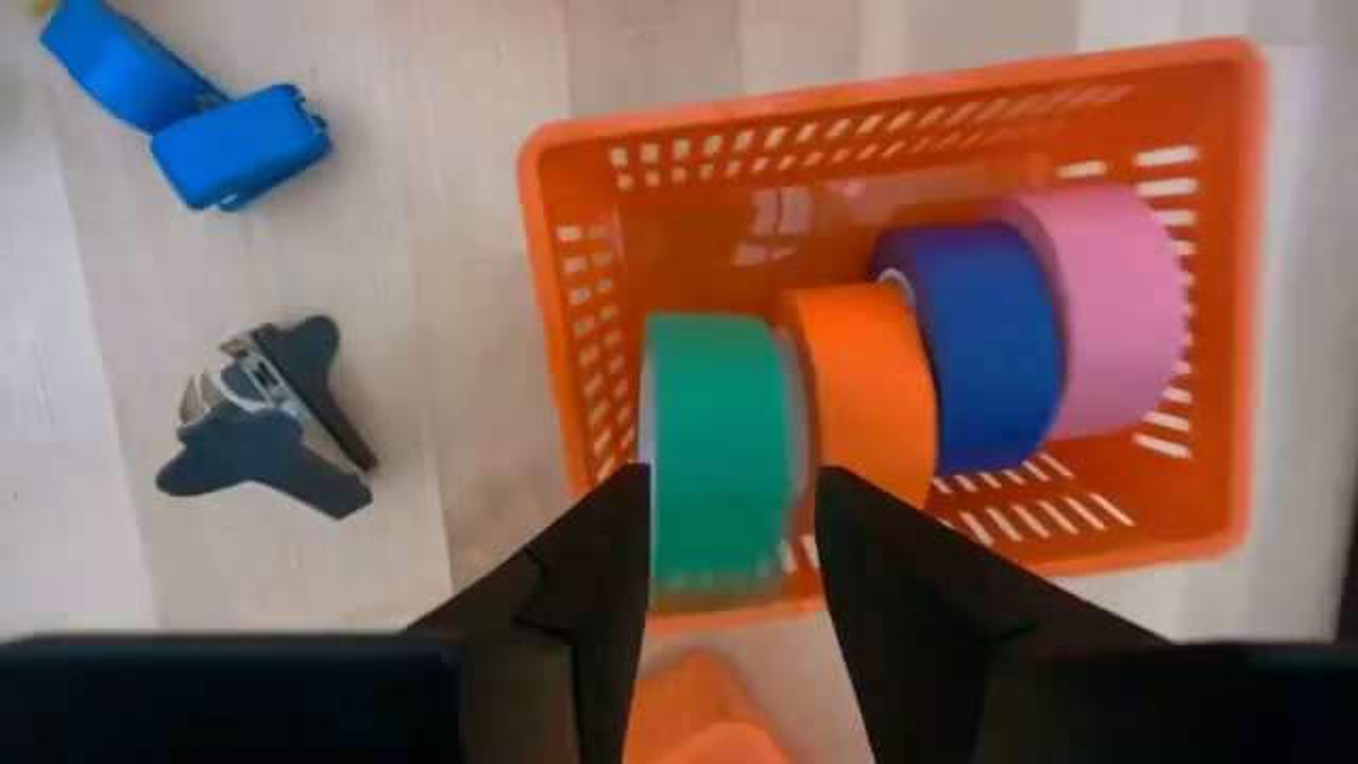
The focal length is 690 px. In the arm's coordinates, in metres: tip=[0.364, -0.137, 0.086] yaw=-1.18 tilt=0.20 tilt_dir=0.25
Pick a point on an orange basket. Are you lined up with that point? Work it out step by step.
Orange basket: at (705, 204)
Where the gripper would land: (703, 389)
Gap right in the image ≈ 0.000 m
Gap up in the image ≈ 0.053 m
Image right, in the arm's axes = (cos(yaw), sin(yaw)) = (cos(-1.18), sin(-1.18)) = (0.381, -0.925)
Image up, in the arm's axes = (-sin(yaw), cos(yaw)) = (0.925, 0.381)
Move = gap right * image right + gap up * image up = 0.000 * (0.381, -0.925) + 0.053 * (0.925, 0.381) = (0.049, 0.020) m
New position = tip + move = (0.364, -0.137) + (0.049, 0.020) = (0.413, -0.117) m
Distance to move = sqrt(0.049^2 + 0.020^2) = 0.053 m
Lined up (within 0.02 m)? 0.053 >= 0.02, so no
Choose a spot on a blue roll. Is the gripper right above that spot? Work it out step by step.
Blue roll: at (964, 268)
Where the gripper would land: (703, 389)
Gap right in the image ≈ 0.053 m
Gap up in the image ≈ 0.036 m
Image right, in the arm's axes = (cos(yaw), sin(yaw)) = (cos(-1.18), sin(-1.18)) = (0.381, -0.925)
Image up, in the arm's axes = (-sin(yaw), cos(yaw)) = (0.925, 0.381)
Move = gap right * image right + gap up * image up = 0.053 * (0.381, -0.925) + 0.036 * (0.925, 0.381) = (0.053, -0.035) m
New position = tip + move = (0.364, -0.137) + (0.053, -0.035) = (0.417, -0.172) m
Distance to move = sqrt(0.053^2 + (-0.035)^2) = 0.064 m
Lined up (within 0.02 m)? 0.064 >= 0.02, so no
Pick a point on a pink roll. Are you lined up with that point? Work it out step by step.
Pink roll: at (1095, 234)
Where the gripper would land: (703, 389)
Gap right in the image ≈ 0.078 m
Gap up in the image ≈ 0.043 m
Image right, in the arm's axes = (cos(yaw), sin(yaw)) = (cos(-1.18), sin(-1.18)) = (0.381, -0.925)
Image up, in the arm's axes = (-sin(yaw), cos(yaw)) = (0.925, 0.381)
Move = gap right * image right + gap up * image up = 0.078 * (0.381, -0.925) + 0.043 * (0.925, 0.381) = (0.069, -0.056) m
New position = tip + move = (0.364, -0.137) + (0.069, -0.056) = (0.433, -0.193) m
Distance to move = sqrt(0.069^2 + (-0.056)^2) = 0.089 m
Lined up (within 0.02 m)? 0.089 >= 0.02, so no
